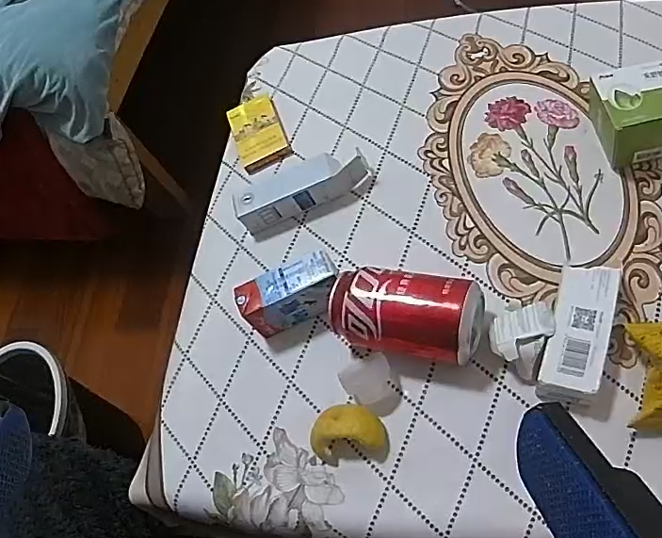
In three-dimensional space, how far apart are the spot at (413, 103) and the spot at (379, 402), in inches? 12.6 inches
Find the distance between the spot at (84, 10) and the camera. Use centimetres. 85.3 centimetres
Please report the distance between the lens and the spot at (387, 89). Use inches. 24.5 inches
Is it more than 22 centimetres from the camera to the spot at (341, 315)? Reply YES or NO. YES
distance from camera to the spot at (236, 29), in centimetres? 153.6 centimetres
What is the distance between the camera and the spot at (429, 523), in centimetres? 39.8 centimetres
